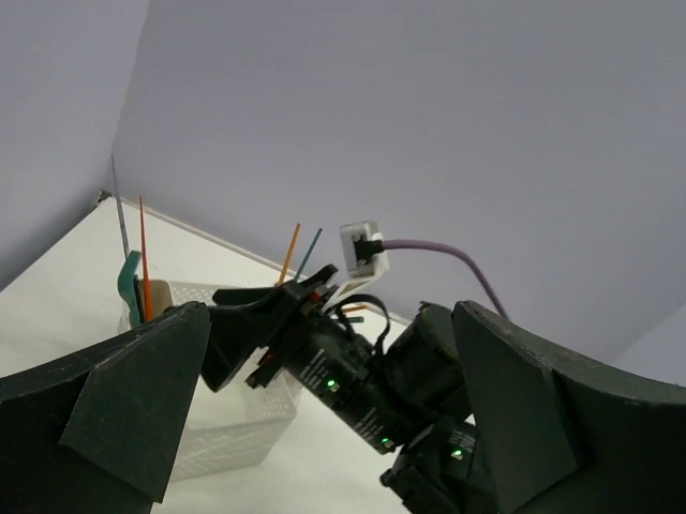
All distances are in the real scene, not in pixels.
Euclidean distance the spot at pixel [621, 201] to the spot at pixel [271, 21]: 677 mm
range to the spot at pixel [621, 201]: 764 mm
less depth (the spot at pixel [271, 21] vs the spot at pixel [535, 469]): The spot at pixel [535, 469]
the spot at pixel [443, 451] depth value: 285 mm
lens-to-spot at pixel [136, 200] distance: 761 mm
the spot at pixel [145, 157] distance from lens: 717 mm
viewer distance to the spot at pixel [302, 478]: 505 mm
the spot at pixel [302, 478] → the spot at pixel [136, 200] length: 561 mm
